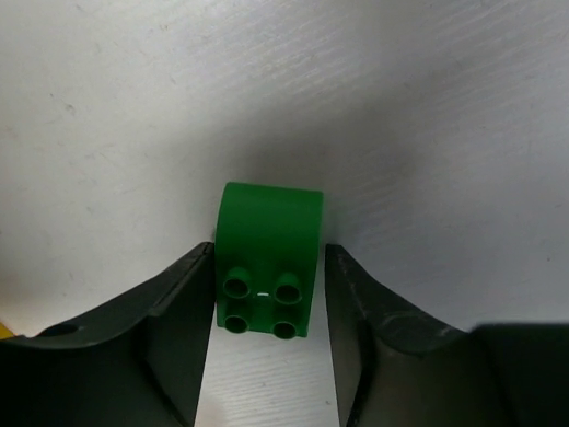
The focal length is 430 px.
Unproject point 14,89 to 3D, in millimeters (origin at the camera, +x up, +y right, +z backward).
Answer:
(38, -83, -130)

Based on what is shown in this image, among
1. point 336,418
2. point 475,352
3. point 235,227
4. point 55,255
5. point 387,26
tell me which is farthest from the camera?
point 336,418

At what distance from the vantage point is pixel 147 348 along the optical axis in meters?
0.080

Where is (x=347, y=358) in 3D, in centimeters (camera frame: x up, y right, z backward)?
(-3.3, 1.4, -9.9)

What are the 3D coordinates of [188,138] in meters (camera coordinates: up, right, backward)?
(0.023, -0.030, -0.133)

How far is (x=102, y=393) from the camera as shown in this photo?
2.43 inches

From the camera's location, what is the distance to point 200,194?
0.143 m

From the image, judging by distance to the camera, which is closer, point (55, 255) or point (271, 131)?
point (271, 131)

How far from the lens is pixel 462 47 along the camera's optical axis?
0.361 ft

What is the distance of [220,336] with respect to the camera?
0.178 metres

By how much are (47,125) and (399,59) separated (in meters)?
0.109

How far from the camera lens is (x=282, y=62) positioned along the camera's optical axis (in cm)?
11.7

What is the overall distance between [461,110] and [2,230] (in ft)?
0.542

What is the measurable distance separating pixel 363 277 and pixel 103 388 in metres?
0.067

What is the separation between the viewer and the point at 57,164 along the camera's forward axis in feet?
0.469

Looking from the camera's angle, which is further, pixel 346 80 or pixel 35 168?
pixel 35 168

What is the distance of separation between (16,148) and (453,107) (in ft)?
0.453

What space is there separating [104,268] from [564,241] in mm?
162

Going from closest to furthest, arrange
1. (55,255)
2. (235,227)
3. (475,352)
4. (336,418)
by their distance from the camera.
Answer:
(475,352) → (235,227) → (55,255) → (336,418)

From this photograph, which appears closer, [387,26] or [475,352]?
[475,352]

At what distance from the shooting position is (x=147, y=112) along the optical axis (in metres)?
0.129

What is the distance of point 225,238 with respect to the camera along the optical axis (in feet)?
0.427

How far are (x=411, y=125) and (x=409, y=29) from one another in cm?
2.6
